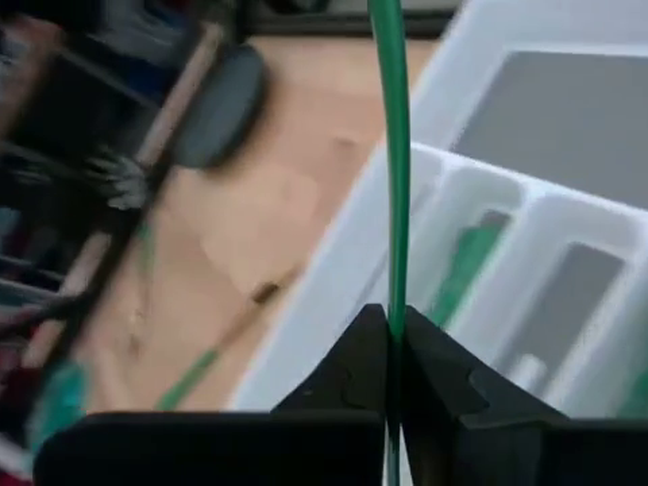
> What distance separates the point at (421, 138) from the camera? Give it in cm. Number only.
32.2
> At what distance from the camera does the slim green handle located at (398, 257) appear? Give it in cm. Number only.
8.9
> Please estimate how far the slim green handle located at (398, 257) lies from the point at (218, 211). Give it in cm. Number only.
49.6
